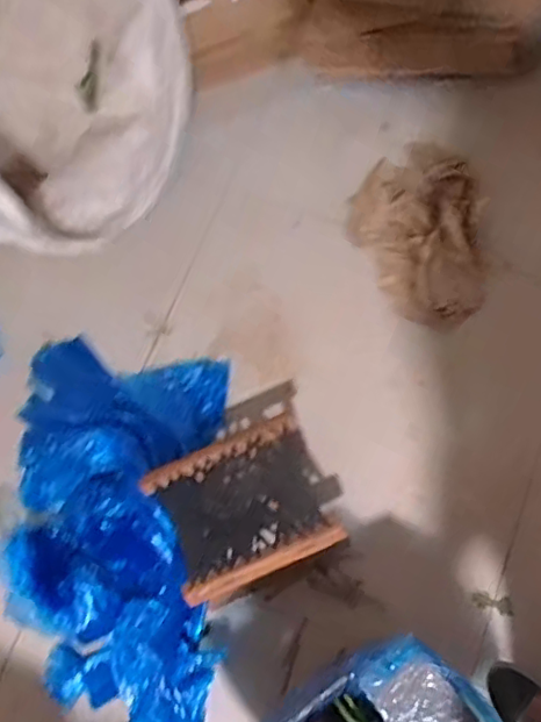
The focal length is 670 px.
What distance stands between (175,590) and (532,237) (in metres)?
0.952

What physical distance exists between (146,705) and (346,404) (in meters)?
0.644

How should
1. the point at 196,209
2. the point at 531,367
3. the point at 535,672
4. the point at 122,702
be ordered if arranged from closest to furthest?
the point at 535,672 → the point at 122,702 → the point at 531,367 → the point at 196,209

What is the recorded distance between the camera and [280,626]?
45.45 inches

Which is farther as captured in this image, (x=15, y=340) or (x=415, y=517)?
(x=15, y=340)

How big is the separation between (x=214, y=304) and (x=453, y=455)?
556mm

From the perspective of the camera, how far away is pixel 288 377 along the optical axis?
1.341 m

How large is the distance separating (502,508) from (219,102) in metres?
0.988

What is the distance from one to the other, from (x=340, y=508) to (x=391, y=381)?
276mm

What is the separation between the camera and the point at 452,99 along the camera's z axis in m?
1.467

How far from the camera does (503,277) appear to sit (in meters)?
1.329

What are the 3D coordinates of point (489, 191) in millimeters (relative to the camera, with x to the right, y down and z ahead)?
(451, -334, 1383)

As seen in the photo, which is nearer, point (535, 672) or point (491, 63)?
point (535, 672)

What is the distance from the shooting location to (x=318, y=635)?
3.776ft

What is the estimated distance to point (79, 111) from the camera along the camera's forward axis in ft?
5.211

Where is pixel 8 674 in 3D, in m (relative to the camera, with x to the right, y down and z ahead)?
(-0.496, 0.610, 1.301)

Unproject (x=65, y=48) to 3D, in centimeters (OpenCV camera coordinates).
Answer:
(-40.0, -61.6, 155.9)

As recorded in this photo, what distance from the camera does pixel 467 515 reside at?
117.8 centimetres

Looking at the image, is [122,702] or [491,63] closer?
[122,702]

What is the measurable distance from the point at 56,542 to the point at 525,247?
41.10 inches

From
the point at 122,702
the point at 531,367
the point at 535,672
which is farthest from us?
the point at 531,367

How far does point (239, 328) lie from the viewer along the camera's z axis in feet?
4.522

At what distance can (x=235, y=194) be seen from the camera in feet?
4.708
